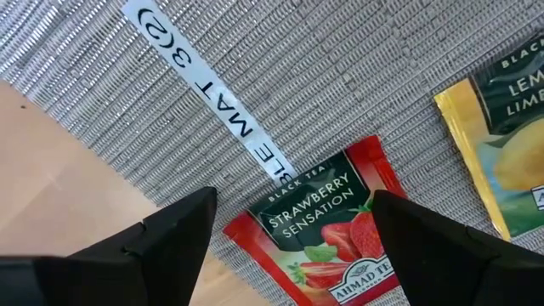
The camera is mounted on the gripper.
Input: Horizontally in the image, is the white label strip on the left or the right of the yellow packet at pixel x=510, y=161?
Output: left
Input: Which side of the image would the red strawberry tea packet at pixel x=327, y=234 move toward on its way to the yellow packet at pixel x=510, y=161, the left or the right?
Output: right
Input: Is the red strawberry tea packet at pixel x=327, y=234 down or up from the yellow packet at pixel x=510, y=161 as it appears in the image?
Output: down
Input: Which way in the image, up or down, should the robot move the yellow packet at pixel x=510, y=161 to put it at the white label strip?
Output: up
